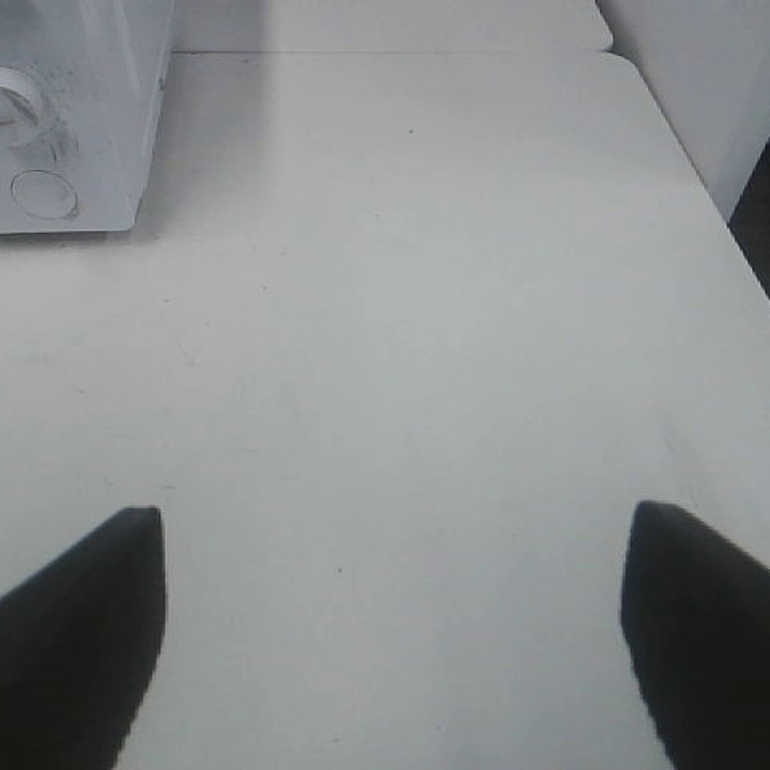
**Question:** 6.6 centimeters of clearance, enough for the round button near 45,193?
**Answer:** yes

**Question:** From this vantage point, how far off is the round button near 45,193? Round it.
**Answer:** 47 centimeters

